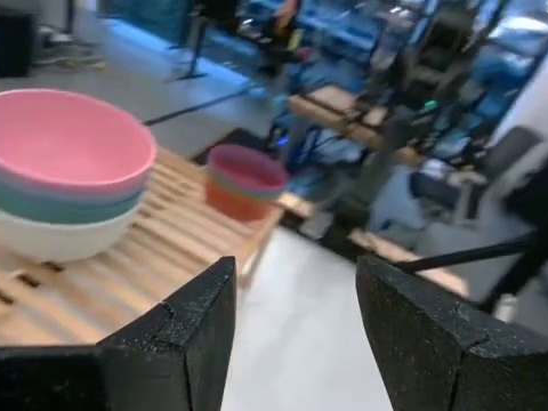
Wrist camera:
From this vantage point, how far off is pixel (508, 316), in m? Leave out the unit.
0.771
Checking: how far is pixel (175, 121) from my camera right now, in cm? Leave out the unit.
348.2
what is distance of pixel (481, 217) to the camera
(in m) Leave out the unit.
2.558
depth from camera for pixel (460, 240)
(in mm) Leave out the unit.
3252
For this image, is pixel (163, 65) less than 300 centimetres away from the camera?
No
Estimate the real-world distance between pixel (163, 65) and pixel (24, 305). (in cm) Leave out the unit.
517.9
